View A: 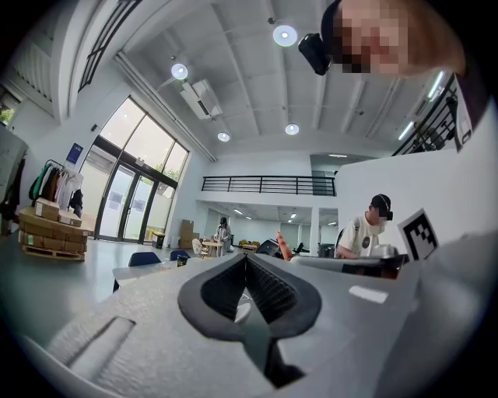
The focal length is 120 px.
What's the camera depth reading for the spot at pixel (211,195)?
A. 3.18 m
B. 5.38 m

B

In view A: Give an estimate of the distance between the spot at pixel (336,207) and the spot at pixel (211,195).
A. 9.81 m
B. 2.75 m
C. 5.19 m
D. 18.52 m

C

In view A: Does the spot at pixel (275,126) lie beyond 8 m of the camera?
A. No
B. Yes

A

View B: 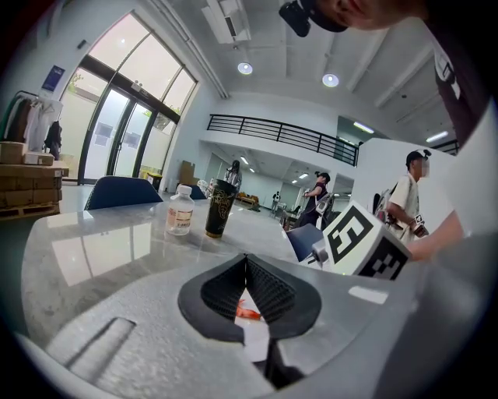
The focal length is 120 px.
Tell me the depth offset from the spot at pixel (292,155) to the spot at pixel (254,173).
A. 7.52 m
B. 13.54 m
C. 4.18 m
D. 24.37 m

C

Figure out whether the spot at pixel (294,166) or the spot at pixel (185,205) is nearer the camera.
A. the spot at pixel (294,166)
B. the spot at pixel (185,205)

B

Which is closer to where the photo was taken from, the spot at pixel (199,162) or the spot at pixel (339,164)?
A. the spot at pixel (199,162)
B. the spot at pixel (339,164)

B

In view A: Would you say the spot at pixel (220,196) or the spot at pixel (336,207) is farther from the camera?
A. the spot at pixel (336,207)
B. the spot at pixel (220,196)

B

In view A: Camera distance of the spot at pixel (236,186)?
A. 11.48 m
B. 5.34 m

B

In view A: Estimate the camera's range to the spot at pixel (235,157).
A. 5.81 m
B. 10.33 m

A

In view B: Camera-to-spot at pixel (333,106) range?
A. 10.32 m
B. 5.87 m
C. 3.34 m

C

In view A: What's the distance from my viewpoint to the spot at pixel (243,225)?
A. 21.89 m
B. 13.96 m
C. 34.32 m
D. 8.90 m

D

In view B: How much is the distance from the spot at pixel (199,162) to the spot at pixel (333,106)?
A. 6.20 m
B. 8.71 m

A

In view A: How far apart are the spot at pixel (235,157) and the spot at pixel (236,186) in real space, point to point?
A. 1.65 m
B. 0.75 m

A

